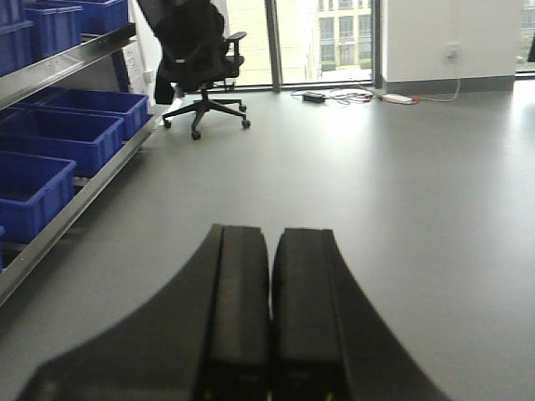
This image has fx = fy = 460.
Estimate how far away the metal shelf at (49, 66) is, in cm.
180.6
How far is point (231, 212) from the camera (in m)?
2.066
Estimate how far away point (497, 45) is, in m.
3.241
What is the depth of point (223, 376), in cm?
7.7
